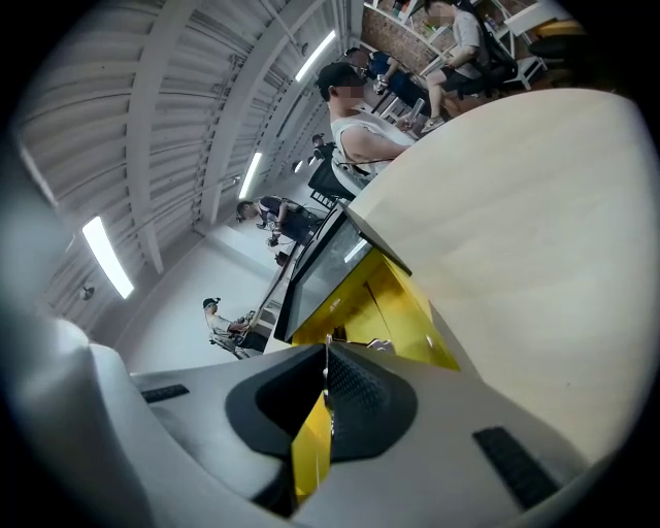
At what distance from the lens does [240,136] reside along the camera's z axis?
242.2cm

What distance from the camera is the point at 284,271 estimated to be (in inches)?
58.57

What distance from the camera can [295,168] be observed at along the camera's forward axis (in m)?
4.658

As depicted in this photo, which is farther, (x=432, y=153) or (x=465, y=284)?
(x=432, y=153)

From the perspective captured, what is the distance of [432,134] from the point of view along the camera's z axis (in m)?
0.274

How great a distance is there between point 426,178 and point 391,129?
0.594m

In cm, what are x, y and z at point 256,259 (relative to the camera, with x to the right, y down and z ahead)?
(-181.2, -18.0, 349.7)

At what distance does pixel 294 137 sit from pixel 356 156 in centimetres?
489.6

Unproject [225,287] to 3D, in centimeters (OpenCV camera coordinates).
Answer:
(-224.7, 42.5, 289.5)

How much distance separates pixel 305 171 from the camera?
479.7 centimetres

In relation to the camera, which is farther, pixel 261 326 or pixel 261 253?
pixel 261 253

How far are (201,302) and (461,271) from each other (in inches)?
138.63

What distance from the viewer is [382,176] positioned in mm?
420

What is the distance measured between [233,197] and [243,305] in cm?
310.5

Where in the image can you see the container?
(356,294)

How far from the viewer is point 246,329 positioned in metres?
1.974

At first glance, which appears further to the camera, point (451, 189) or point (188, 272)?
point (188, 272)

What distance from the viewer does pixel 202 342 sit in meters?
2.082
